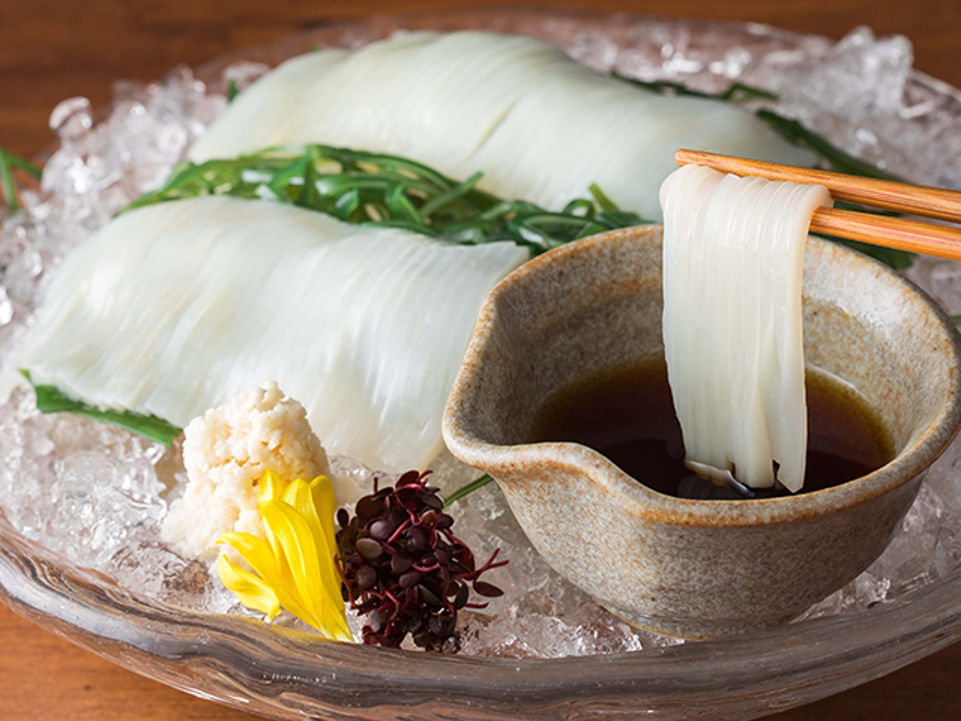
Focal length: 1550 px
- the yellow chrysanthemum flower at x=292, y=556 / the green sprout garnish at x=394, y=199 distance: 0.107 m
- direct distance the yellow petal at x=320, y=535–the grated ginger at x=239, y=466: 0.020 m
- the yellow chrysanthemum flower-the white squid slice at x=491, y=117 closer to camera: the yellow chrysanthemum flower
- the green sprout garnish at x=394, y=199 camera depth: 0.342 m
- the grated ginger/pixel x=954, y=165 closer to camera: the grated ginger
- greater camera distance (the yellow petal at x=320, y=535, pixel x=162, y=217): pixel x=162, y=217
- range to pixel x=47, y=448: 0.322 m
